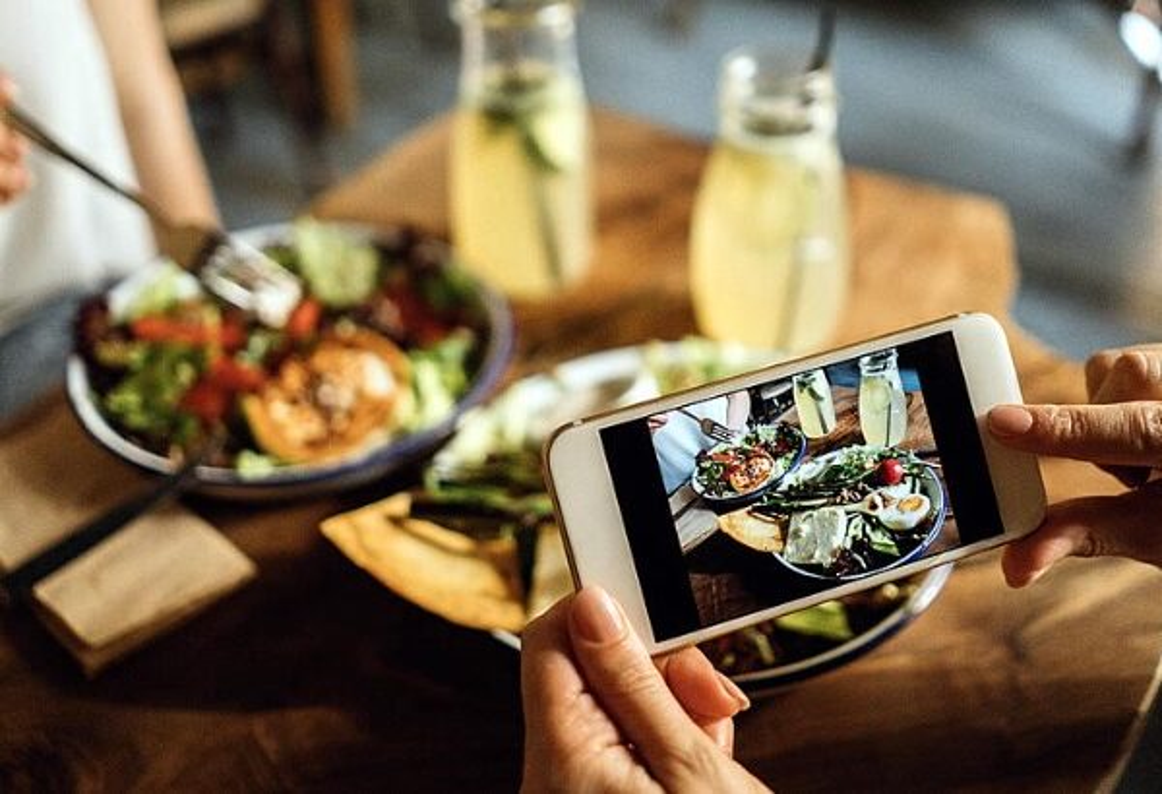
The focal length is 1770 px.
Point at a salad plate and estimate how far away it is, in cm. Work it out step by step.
Location: (295, 374)
Edge pixels: (70, 397), (512, 332)
Apparent size = sqrt((512 - 70)^2 + (397 - 332)^2) = 447 px
True size ≈ 25.0 cm
Distance from the camera = focal length * true size / apparent size = 1770 * 25.0 / 447 = 99.0 cm
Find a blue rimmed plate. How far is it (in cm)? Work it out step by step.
Location: (330, 469)
Edge pixels: (109, 450), (504, 368)
Apparent size = sqrt((504 - 109)^2 + (450 - 368)^2) = 403 px
True size ≈ 20.9 cm
Distance from the camera = focal length * true size / apparent size = 1770 * 20.9 / 403 = 91.8 cm
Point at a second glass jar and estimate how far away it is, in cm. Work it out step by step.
Location: (771, 208)
Edge pixels: (767, 347), (771, 53)
Apparent size = sqrt((771 - 767)^2 + (347 - 53)^2) = 294 px
True size ≈ 16.4 cm
Distance from the camera = focal length * true size / apparent size = 1770 * 16.4 / 294 = 98.7 cm
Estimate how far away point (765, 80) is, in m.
0.959
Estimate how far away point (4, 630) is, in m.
0.853
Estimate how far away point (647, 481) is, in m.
0.745
